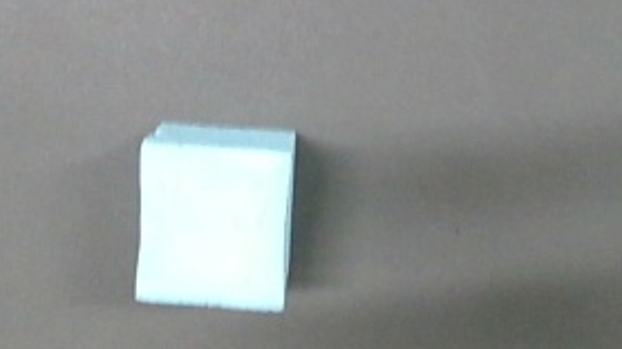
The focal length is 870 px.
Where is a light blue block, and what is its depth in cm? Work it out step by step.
Pixel: (218, 184)
Endpoints: (142, 213), (290, 221)
Apparent span = sqrt((290 - 142)**2 + (221 - 213)**2) = 148 px
Physical span ~ 5.6 cm
Distance from the camera = focal length * physical span / apparent span = 870 * 5.6 / 148 = 32.9 cm
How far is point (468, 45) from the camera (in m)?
0.366
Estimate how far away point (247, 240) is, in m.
0.329
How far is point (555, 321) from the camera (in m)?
0.388
